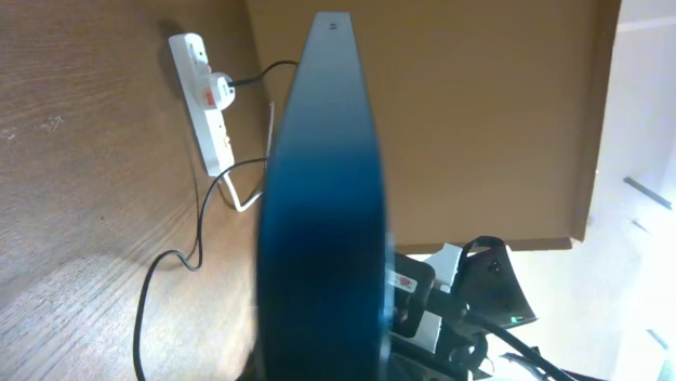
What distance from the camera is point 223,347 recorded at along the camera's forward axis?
52.9 cm

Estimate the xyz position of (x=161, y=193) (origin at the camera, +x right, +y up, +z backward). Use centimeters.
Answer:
(-21.3, -0.3, -42.1)

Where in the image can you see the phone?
(326, 200)

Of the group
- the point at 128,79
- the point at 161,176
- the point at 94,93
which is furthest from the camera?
the point at 161,176

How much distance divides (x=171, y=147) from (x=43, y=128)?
17.2 centimetres

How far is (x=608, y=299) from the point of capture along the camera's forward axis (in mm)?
2684

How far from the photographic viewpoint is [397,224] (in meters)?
0.97

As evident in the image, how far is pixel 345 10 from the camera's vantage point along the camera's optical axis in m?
0.77

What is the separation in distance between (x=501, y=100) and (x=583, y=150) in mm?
247

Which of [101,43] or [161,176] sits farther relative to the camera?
[161,176]

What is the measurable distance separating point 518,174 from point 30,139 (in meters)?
0.93

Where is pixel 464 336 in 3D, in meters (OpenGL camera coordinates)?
(0.095, -0.110, -0.263)

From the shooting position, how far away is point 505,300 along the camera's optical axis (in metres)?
0.24

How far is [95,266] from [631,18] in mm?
2638

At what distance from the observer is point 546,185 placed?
0.89 metres

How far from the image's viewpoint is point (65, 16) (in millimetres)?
310

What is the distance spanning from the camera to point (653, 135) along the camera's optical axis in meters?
2.17

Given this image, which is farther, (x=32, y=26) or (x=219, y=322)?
(x=219, y=322)
